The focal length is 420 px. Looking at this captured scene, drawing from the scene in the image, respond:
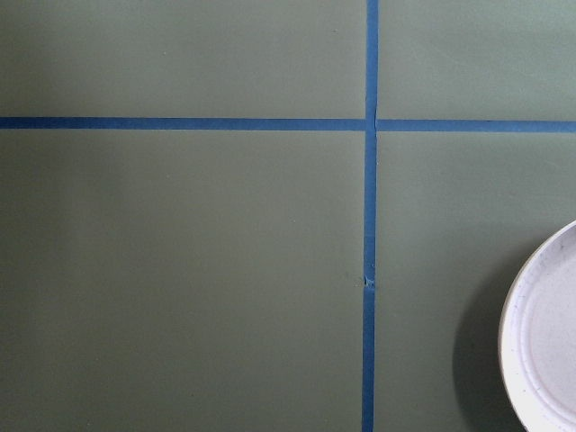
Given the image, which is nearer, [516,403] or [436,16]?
[516,403]

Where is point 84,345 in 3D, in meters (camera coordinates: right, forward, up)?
(-0.176, 0.360, -0.109)

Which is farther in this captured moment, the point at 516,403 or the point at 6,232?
the point at 6,232

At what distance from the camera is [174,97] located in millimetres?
356

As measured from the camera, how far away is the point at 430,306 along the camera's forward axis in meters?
0.36

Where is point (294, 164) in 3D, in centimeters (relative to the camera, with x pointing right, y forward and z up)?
(0.5, 35.7, 4.6)

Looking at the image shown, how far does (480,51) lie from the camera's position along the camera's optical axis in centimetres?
35.5

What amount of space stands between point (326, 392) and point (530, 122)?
0.29m

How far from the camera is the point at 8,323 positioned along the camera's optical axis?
36.0 cm

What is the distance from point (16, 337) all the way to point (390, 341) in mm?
322

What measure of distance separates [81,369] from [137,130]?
0.21m

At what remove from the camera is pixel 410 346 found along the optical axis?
35.9 centimetres

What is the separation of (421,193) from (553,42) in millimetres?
170

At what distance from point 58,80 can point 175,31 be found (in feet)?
0.36

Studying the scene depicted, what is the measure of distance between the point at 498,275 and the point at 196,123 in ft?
0.95

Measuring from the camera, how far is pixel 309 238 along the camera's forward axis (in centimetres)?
35.8

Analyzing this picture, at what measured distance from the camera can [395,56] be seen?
355mm

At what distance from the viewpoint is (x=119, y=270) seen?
359 millimetres

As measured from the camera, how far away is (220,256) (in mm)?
358

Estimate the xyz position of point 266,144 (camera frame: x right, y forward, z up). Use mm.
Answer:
(-18, 357, 63)
